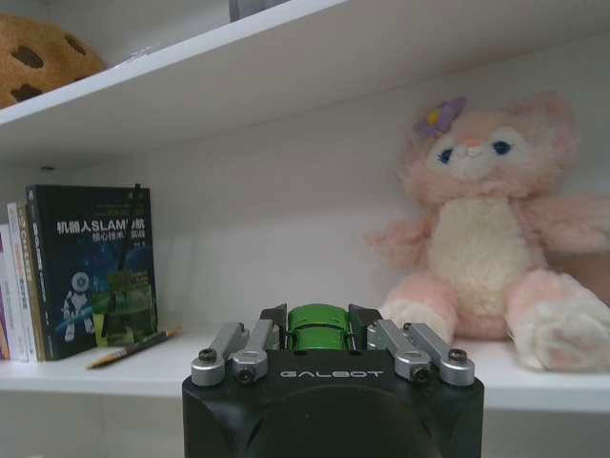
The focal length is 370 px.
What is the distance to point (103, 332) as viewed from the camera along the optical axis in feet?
1.954

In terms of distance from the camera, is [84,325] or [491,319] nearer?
[491,319]

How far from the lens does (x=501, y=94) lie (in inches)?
19.02

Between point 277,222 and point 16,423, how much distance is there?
586 mm

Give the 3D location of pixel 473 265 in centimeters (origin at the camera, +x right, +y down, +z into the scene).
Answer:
(17.8, 3.5, 38.4)

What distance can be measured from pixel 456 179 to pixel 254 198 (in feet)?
1.102

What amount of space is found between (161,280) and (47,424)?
0.344 metres

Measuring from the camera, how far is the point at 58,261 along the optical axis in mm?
569

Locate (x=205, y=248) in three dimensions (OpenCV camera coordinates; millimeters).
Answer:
(-173, 31, 680)

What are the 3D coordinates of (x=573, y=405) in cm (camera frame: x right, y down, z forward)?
(19.8, 12.6, 27.0)

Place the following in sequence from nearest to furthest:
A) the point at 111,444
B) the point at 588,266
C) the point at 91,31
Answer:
the point at 588,266 < the point at 91,31 < the point at 111,444

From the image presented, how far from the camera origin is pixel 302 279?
0.611 m

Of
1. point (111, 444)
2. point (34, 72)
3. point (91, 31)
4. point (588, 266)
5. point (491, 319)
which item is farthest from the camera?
point (111, 444)

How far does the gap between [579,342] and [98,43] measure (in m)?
0.856

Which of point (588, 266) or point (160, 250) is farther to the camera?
point (160, 250)

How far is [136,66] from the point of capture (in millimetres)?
398

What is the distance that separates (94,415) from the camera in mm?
785

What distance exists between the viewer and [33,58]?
552 mm

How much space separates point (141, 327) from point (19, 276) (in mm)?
198

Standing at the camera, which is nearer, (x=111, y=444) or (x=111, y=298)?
(x=111, y=298)

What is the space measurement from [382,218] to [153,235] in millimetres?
443

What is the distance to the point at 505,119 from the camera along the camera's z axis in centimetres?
39.2

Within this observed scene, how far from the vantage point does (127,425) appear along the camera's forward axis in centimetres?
76.9
